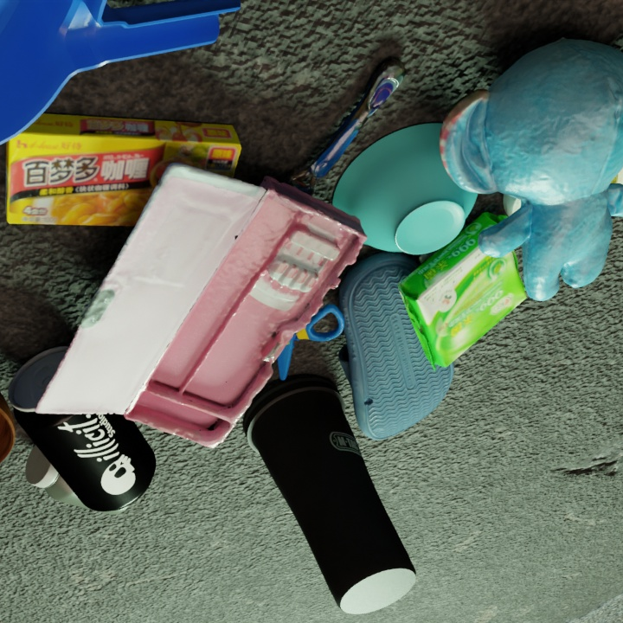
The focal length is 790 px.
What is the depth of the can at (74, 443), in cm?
69.5
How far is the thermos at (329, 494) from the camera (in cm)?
74.5
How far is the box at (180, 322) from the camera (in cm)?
59.7
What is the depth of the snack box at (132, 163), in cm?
53.8
